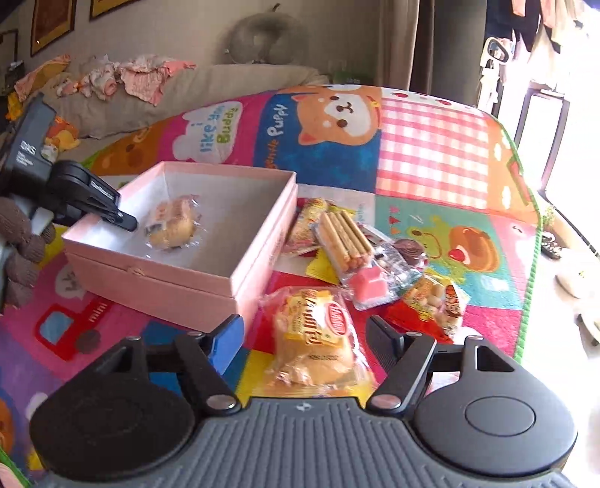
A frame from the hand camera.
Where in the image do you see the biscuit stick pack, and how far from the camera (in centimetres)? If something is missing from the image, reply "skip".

(345,240), 27 centimetres

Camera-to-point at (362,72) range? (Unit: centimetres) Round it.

About 88 centimetres.

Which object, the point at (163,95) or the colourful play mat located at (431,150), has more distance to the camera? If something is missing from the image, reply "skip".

The point at (163,95).

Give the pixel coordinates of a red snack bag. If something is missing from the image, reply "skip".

(431,300)

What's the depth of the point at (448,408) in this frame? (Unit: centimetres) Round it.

About 5 centimetres.

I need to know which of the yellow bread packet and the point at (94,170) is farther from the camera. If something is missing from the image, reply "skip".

The point at (94,170).

